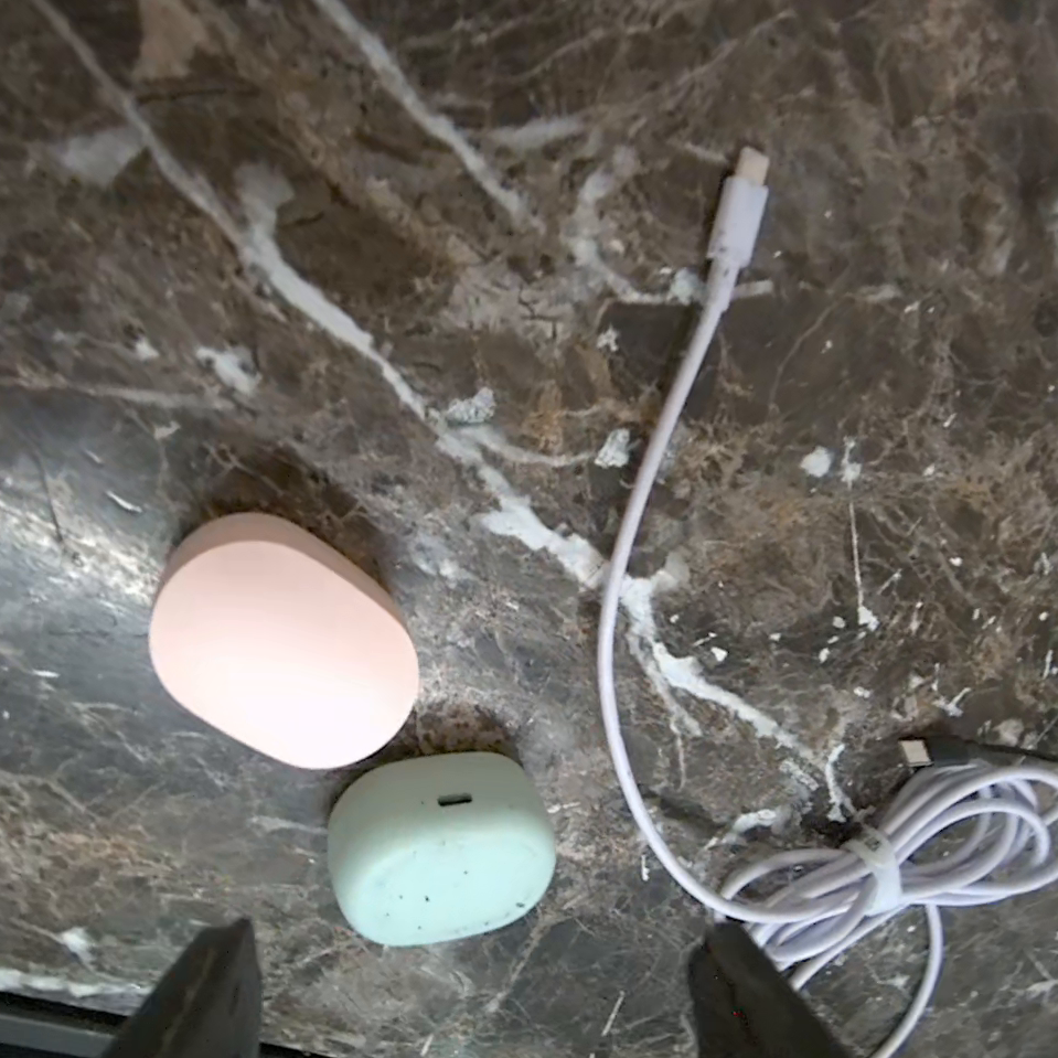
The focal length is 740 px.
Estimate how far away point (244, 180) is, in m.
0.145
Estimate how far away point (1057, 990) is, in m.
0.346
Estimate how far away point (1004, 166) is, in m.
0.192
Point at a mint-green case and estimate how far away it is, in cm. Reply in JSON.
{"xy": [440, 847], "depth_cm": 17.7}
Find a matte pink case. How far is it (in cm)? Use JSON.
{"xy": [282, 642], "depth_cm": 15.2}
